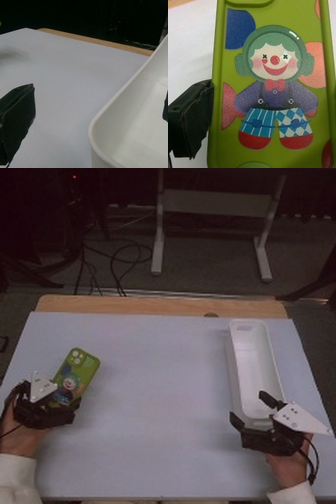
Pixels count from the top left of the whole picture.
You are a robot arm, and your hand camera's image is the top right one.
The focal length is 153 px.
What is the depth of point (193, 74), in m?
0.194
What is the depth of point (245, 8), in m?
0.093
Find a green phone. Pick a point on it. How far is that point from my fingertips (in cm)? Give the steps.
Where the fingertips would meet: at (271, 94), depth: about 11.4 cm
Green phone: at (274, 84), depth: about 8.4 cm
Ahead = object depth - fingertip depth = 8.4 - 11.4 = -3.0 cm
Right of the fingertips: about -0.1 cm
Down from the fingertips: about -0.7 cm
Total distance = sqrt(ahead^2 + right^2 + down^2) = sqrt((-3.0)^2 + (-0.1)^2 + (-0.7)^2) = 3.1 cm
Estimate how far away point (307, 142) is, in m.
0.079
